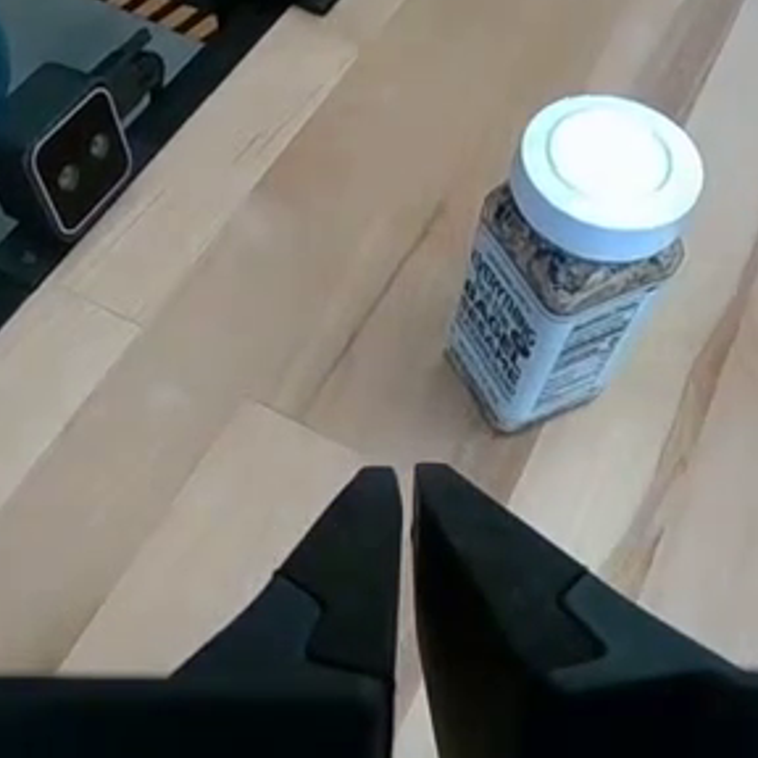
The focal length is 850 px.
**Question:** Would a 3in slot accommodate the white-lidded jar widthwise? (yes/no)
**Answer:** yes

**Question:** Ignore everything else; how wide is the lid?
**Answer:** approx. 1.7in

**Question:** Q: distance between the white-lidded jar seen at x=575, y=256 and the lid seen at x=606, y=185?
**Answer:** approx. 0.7in

